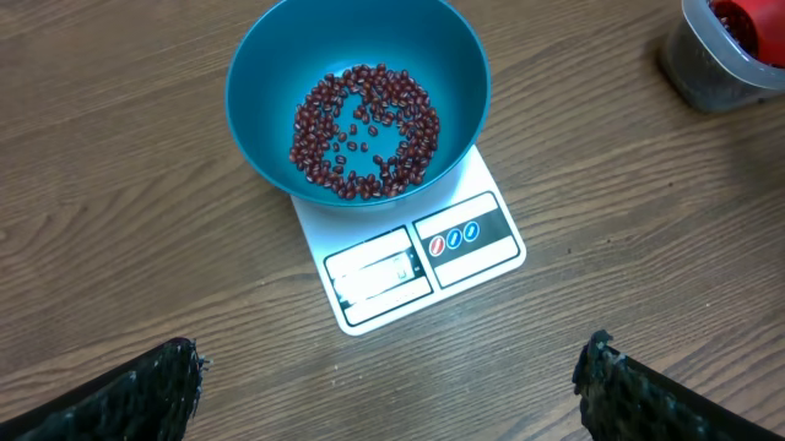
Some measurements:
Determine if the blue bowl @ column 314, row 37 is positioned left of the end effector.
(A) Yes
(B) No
(A)
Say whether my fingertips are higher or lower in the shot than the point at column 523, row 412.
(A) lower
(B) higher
(B)
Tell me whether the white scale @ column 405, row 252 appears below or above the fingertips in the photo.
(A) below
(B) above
(B)
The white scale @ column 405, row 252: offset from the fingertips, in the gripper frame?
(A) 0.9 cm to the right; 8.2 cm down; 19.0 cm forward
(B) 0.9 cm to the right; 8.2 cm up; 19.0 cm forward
(A)
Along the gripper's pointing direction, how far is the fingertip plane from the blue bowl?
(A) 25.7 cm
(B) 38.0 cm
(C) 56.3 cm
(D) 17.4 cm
(A)
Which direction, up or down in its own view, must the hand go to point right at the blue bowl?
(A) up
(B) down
(A)
